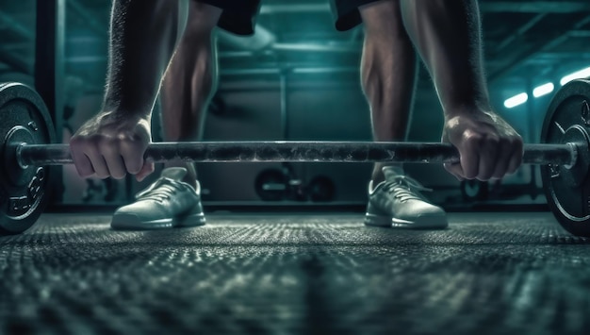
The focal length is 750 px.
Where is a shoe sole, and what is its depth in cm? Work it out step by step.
Pixel: (155, 224)
Opposite edges: (110, 224), (205, 220)
Apparent size = sqrt((205 - 110)**2 + (224 - 220)**2) = 95 px
Real size ~ 18.6 cm
Distance = focal length * real size / apparent size = 750 * 18.6 / 95 = 146.8 cm
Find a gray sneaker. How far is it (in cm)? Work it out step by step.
Pixel: (162, 205)
Opposite edges: (110, 223), (200, 192)
Apparent size = sqrt((200 - 110)**2 + (223 - 192)**2) = 95 px
Real size ~ 19.4 cm
Distance = focal length * real size / apparent size = 750 * 19.4 / 95 = 153.2 cm
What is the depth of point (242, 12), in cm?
166.7
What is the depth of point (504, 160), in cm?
113.7
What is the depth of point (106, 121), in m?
1.139
